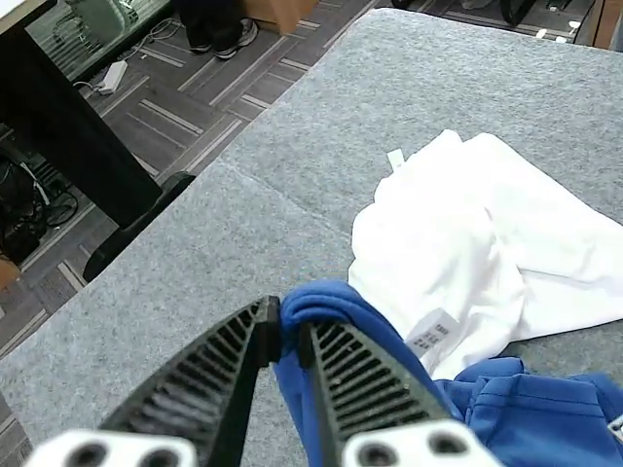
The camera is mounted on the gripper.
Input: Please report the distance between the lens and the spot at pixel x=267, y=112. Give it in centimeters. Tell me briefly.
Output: Estimated at 53.1 cm.
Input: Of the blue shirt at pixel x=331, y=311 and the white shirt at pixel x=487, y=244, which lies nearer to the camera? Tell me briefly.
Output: The blue shirt is nearer the lens.
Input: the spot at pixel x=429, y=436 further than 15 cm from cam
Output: no
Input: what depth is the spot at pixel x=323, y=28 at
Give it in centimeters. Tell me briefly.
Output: Depth: 205.5 cm.
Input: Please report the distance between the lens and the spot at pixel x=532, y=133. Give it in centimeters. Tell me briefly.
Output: It's roughly 40.2 cm from the lens.
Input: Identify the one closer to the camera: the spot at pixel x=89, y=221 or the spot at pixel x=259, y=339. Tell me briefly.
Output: I'd say the spot at pixel x=259, y=339.
